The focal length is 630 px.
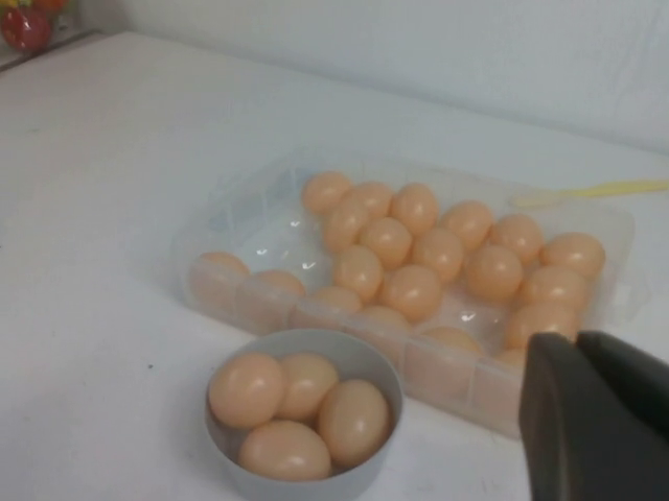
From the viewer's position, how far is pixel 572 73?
66.9 cm

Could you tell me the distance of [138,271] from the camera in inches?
21.35

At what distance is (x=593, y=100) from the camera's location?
67.2 centimetres

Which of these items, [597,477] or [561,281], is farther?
[561,281]

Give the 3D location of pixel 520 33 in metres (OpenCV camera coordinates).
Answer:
(0.207, -0.240, 0.680)

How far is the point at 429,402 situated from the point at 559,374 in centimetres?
32.6

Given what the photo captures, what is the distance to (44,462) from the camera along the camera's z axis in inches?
15.39

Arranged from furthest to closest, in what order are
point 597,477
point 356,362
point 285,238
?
point 285,238 > point 356,362 > point 597,477

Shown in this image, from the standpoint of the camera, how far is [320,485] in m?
0.334

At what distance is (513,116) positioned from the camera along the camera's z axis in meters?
0.734

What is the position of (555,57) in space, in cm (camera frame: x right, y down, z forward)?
(24.2, -21.1, 67.1)

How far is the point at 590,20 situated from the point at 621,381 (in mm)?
633

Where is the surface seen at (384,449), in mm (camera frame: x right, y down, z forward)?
(32, 106, 350)

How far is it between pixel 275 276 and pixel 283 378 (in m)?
0.108

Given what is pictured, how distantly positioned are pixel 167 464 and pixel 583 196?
1.442 feet

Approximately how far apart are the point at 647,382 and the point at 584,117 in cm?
65.9

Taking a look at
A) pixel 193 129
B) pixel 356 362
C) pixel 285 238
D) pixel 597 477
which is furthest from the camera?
pixel 193 129

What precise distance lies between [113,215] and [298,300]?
0.918 ft

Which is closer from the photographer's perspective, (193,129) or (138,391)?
(138,391)

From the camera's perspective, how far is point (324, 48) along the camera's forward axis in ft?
2.767

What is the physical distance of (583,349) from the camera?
0.107 meters

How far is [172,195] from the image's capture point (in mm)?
644

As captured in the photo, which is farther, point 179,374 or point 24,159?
point 24,159
